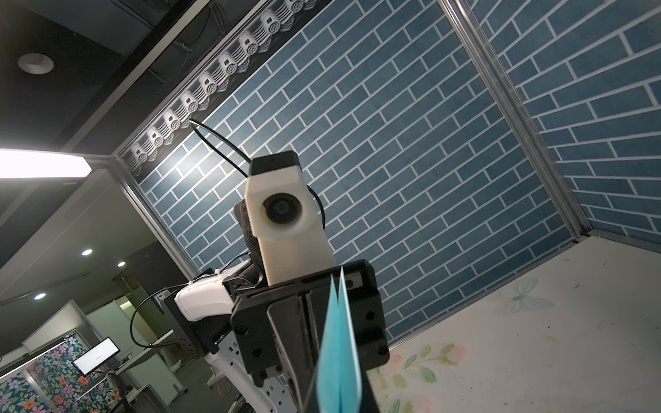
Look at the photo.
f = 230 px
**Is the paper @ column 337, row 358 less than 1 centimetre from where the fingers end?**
no

